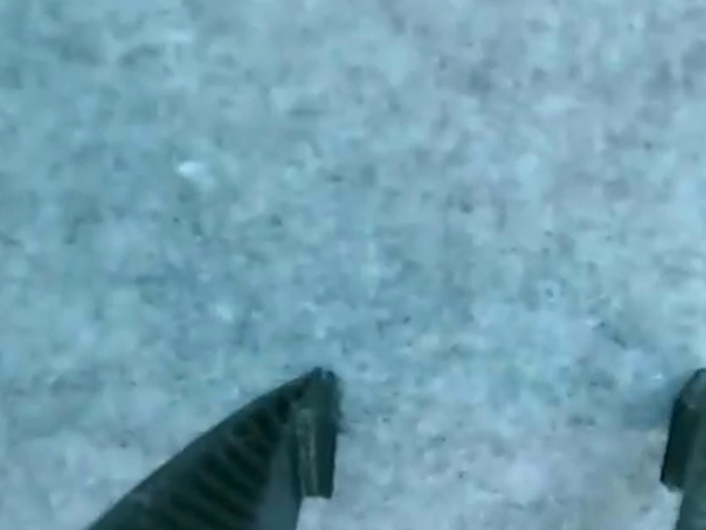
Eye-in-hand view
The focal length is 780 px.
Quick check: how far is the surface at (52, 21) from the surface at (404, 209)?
About 2.0 in, straight-line.

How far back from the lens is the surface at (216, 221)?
That's 4.2 in.

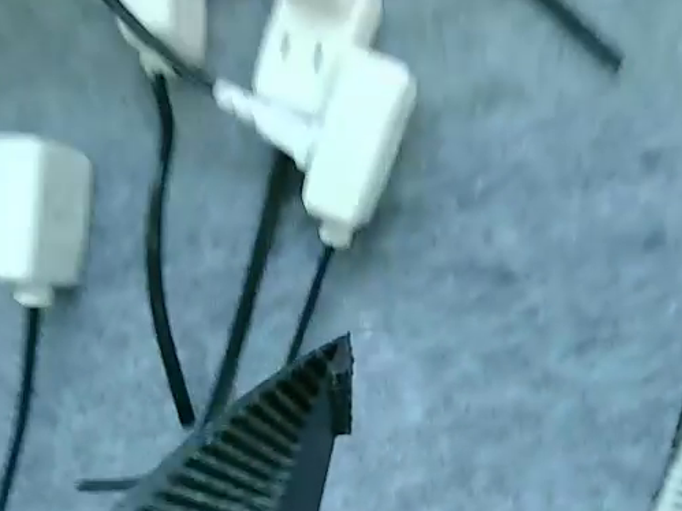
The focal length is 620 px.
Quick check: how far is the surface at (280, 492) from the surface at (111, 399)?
About 6.2 in, straight-line.

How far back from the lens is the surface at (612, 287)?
That's 7.3 in.

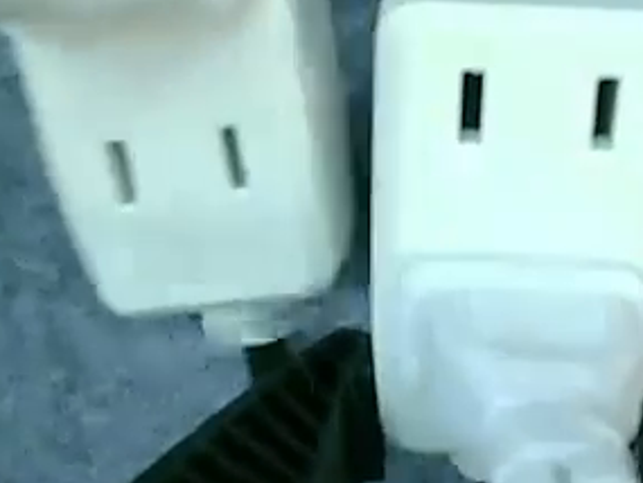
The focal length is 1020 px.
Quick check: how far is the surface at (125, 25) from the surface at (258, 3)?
About 0.5 in, straight-line.

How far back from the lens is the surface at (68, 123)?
That's 4.3 in.

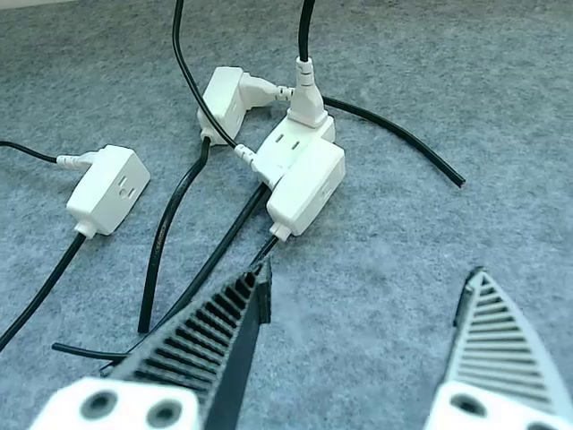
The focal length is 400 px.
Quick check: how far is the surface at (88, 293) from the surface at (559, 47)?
About 13.3 in, straight-line.

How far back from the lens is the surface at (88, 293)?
That's 8.7 in.

